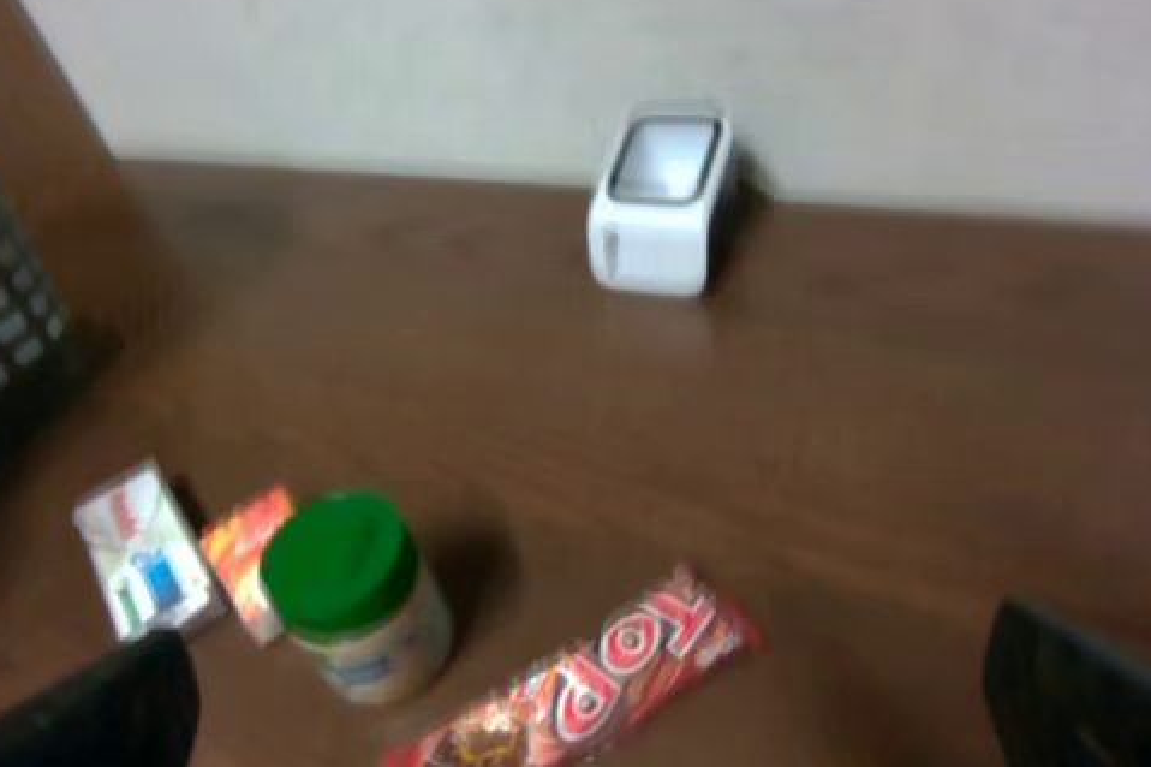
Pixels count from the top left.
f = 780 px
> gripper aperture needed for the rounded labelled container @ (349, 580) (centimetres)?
5.9 centimetres
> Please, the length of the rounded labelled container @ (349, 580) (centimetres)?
My estimate is 9.9 centimetres.
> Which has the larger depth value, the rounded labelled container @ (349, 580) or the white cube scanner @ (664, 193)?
I'd go with the white cube scanner.
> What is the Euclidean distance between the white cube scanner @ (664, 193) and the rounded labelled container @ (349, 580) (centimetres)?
Around 32.6 centimetres, point to point.
